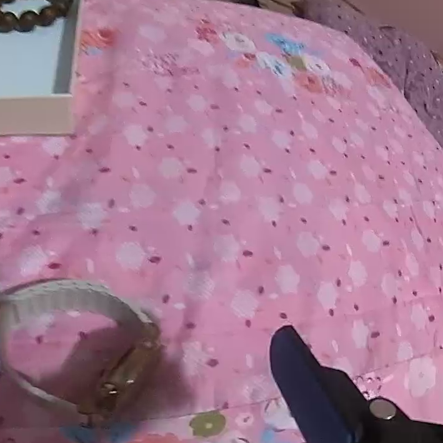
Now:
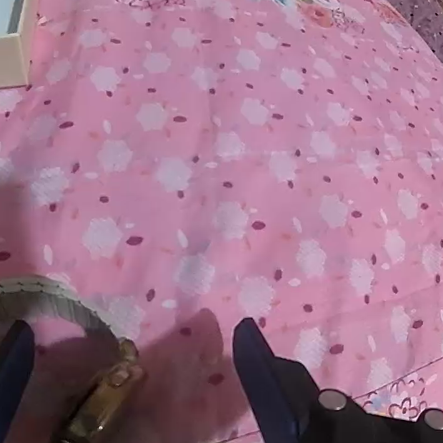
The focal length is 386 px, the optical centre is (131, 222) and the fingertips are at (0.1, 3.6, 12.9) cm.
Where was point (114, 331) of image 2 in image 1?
[142, 318]
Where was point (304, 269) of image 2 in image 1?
[281, 287]
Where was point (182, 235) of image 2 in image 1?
[190, 257]
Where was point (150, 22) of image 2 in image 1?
[171, 88]
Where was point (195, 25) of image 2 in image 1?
[207, 92]
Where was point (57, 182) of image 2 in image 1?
[98, 214]
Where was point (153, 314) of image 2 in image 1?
[167, 312]
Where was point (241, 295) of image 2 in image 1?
[233, 302]
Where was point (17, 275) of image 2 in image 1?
[67, 279]
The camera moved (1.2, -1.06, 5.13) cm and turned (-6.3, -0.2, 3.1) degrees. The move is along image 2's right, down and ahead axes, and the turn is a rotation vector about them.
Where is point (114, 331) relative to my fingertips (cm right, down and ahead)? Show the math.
Match in image 1: (142, 318)
Lens distortion: small
With the camera's turn undone = (142, 318) rotated by (6.3, 0.2, -3.1) degrees = (147, 273)
Shift in y = 273 − 331 = -58 px
Pixels from centre = 273 − 222 = 51 px
Depth = (focal length × move down − pixels from centre × move ahead) / shift = (386 × (-1.06) − 51 × 5.13) / (-58) = (-409.16 − 261.63) / (-58) = -670.79 / (-58) = 11.6 cm
Right of the camera = (x − centre x) × depth / focal length = (114 − 131) × 11.6 / 386 = -0.5 cm
Down from the camera = (y − centre y) × depth / focal length = (331 − 222) × 11.6 / 386 = 3.3 cm
Offset = (right, down, depth) − fingertips = (-0.5, 3.3, 11.6) − (0.1, 3.6, 12.9) = (-0.6, -0.3, -1.3) cm
Is that point where the fingertips would close? yes
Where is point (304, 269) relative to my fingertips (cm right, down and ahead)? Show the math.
Match in image 1: (281, 287)
Lens distortion: significant, but it mostly cancels in the depth
With the camera's turn undone = (281, 287) rotated by (6.3, 0.2, -3.1) degrees = (283, 236)
Shift in y = 236 − 269 = -33 px
Pixels from centre = 236 − 222 = 14 px
Depth = (focal length × move down − pixels from centre × move ahead) / shift = (386 × (-1.06) − 14 × 5.13) / (-33) = (-409.16 − 71.82) / (-33) = -480.98 / (-33) = 14.6 cm
Right of the camera ≈ 7.1 cm
Down from the camera ≈ 1.9 cm
Offset = (right, down, depth) − fingertips = (7.1, 1.9, 14.6) − (0.1, 3.6, 12.9) = (7.0, -1.7, 1.7) cm
Is that point where the fingertips would close? no
